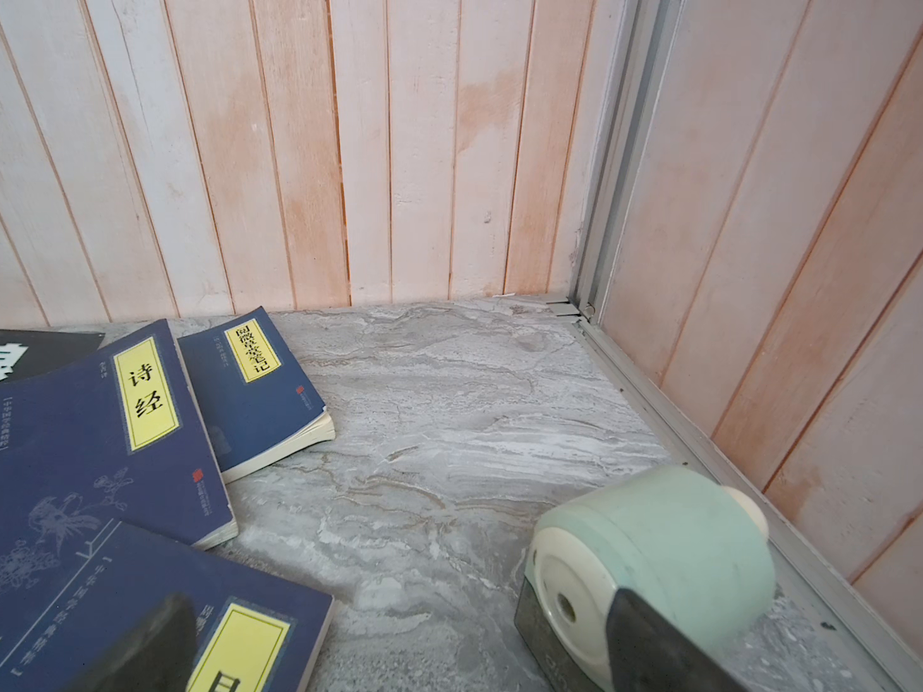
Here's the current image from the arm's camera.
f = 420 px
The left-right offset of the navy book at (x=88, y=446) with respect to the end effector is eight inches to the left.
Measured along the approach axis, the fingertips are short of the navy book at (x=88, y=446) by six inches.
